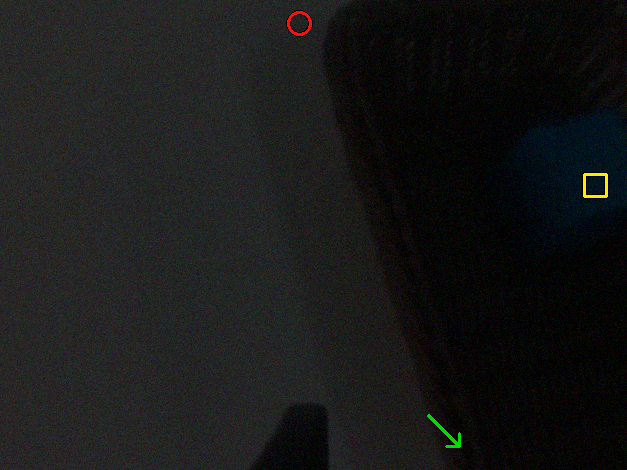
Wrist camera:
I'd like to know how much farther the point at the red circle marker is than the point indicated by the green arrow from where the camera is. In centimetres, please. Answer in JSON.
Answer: {"result_cm": 13.6}
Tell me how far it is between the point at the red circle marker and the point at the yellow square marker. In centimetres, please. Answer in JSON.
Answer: {"result_cm": 18.3}
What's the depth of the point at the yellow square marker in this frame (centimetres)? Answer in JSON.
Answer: {"result_cm": 35.2}
